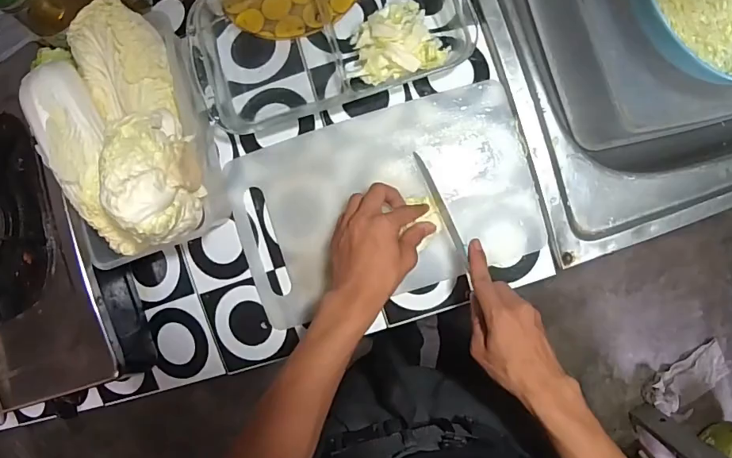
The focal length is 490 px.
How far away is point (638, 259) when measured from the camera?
4.301 feet

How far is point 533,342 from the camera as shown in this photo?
0.414 metres

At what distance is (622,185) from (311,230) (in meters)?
0.358

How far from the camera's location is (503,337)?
1.371ft

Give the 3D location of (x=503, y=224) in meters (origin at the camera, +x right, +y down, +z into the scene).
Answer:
(0.149, -0.006, 0.520)

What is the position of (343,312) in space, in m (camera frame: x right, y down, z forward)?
(-0.020, 0.074, 0.433)

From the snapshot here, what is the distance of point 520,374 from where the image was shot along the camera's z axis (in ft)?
1.329

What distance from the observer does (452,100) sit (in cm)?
51.9

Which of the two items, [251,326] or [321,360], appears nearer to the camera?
[321,360]

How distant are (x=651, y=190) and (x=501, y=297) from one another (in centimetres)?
24.5

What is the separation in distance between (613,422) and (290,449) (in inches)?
53.32

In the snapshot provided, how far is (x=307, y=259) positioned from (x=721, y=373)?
1.548 metres

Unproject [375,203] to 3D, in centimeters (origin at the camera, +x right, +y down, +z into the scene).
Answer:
(0.9, -2.5, 47.0)

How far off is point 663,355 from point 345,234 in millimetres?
1334

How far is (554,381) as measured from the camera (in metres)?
0.400

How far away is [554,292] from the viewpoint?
1.339 m

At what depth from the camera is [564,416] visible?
0.377 metres

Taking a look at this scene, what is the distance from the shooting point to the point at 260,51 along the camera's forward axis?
517mm

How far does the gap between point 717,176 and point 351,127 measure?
1.500 feet
